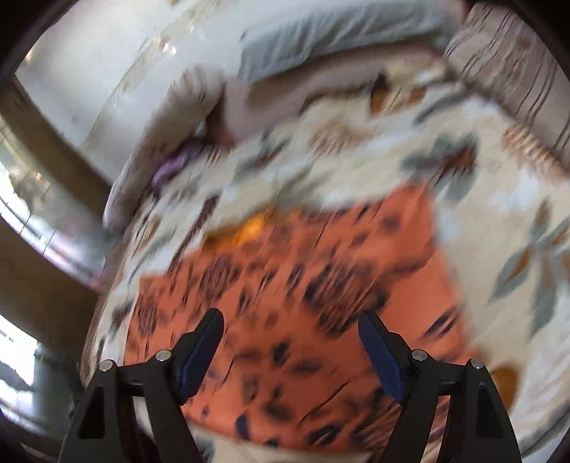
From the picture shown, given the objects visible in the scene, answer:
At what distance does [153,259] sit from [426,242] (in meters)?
0.550

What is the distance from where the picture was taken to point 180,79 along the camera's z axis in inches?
14.83

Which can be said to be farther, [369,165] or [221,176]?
[221,176]

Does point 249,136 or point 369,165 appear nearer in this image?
point 369,165

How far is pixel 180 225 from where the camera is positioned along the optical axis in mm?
482

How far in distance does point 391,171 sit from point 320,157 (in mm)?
135

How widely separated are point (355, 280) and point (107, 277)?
887 mm

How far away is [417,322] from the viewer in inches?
5.49

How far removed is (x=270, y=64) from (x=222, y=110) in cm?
21.9

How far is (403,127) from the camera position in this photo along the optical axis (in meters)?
0.298

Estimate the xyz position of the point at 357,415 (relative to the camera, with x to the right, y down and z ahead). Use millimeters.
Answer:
(50, 120, 120)

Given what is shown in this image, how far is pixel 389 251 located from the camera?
7.42 inches

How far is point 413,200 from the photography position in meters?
0.197

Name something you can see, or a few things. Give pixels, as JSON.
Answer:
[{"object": "striped cushion", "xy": [516, 71]}]

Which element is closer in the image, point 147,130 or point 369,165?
point 369,165

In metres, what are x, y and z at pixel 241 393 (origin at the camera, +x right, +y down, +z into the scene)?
(-0.044, 0.133, 0.169)

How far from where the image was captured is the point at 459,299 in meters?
0.128

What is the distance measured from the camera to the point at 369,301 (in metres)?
0.172
